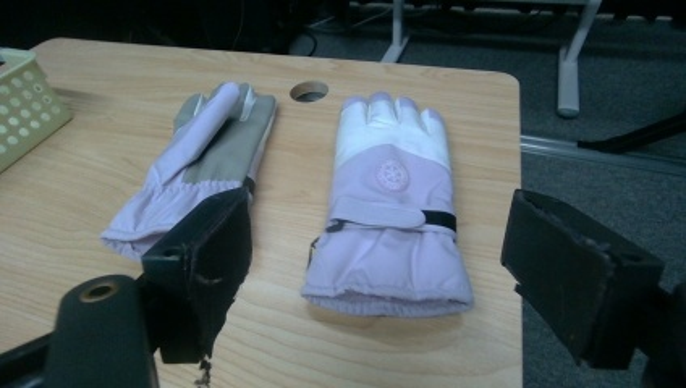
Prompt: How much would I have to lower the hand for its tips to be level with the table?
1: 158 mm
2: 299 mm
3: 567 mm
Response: 1

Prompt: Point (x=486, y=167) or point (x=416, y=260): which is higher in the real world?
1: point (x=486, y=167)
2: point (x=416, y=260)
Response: 2

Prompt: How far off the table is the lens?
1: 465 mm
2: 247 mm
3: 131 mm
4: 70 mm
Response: 2

